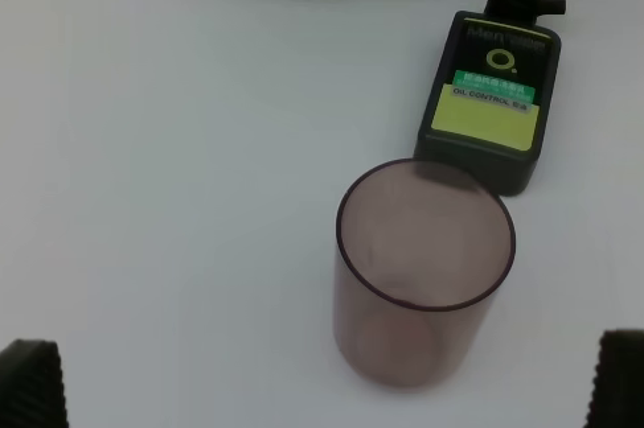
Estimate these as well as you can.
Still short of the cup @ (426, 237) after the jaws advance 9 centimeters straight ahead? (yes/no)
Yes

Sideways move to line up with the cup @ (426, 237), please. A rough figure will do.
5 centimeters to the right

